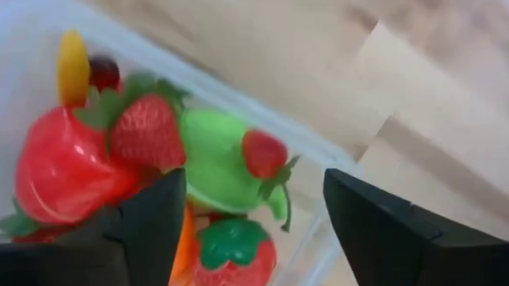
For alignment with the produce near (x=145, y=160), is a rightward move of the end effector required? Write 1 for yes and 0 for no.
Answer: 0
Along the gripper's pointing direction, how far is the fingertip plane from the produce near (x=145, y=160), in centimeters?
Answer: Looks like 2.0cm.
